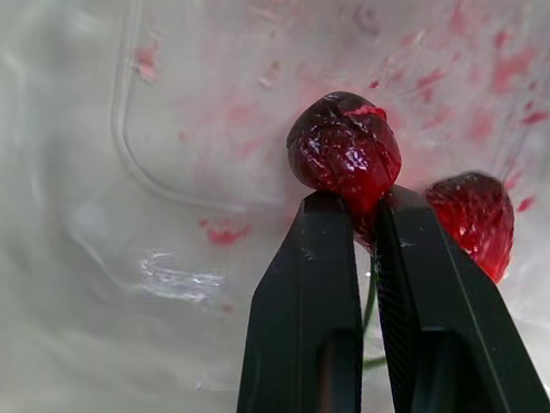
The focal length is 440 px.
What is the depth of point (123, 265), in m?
0.109
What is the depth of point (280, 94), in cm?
10.8
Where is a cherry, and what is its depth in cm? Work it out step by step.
Position in the image: (471, 204)
Endpoints: (447, 178), (511, 247)
Apparent span = √((511 - 447)² + (247 - 178)²) = 94 px
Real span ≈ 2.5 cm
Depth = focal length × real span / apparent span = 440 × 2.5 / 94 = 11.7 cm
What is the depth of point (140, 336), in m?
0.113
